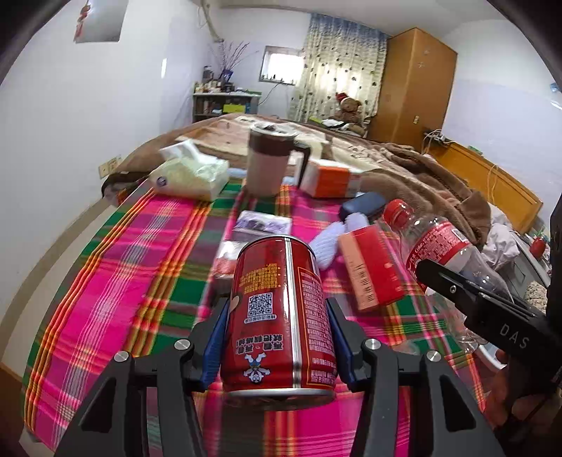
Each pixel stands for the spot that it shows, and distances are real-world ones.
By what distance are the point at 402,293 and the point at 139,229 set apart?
1.229ft

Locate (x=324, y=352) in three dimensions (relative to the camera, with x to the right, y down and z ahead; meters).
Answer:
(0.019, 0.044, 0.081)

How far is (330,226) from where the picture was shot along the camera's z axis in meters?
0.317

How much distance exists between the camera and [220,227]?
0.318 meters

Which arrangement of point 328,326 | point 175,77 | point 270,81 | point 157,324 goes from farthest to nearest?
point 270,81
point 175,77
point 157,324
point 328,326

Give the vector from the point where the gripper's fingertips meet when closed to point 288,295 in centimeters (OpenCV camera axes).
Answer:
(0.4, -1.3, -3.6)

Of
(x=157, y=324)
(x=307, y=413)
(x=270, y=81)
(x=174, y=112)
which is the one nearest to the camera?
(x=307, y=413)

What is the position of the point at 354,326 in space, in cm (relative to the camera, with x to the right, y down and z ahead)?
(3.5, 3.6, 8.9)

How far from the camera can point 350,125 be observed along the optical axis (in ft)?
7.074

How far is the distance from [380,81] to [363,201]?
2.589 meters

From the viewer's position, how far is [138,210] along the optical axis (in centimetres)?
32.1

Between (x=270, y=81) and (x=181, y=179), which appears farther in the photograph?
(x=270, y=81)

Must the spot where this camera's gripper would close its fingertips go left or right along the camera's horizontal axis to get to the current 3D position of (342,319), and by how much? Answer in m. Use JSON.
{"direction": "right", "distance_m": 0.030}

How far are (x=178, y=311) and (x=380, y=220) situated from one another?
0.408 m

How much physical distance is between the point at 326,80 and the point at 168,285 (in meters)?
2.795

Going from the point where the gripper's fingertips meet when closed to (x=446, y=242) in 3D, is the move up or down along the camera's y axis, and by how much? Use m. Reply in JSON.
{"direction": "up", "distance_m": 0.038}

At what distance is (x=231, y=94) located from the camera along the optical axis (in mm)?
1914

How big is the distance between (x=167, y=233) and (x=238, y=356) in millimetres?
262

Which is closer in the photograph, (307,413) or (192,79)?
(307,413)

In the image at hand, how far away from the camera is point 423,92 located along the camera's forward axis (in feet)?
4.376

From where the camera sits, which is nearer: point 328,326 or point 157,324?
point 328,326

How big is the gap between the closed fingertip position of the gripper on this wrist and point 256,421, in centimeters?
11.0

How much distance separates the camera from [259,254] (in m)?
0.112

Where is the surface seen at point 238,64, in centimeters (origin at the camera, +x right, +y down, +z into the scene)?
(-49.6, -226.1, 193.4)

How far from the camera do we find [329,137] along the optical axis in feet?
4.718

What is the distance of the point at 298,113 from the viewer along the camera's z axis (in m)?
2.289

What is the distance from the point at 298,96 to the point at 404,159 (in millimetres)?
1638
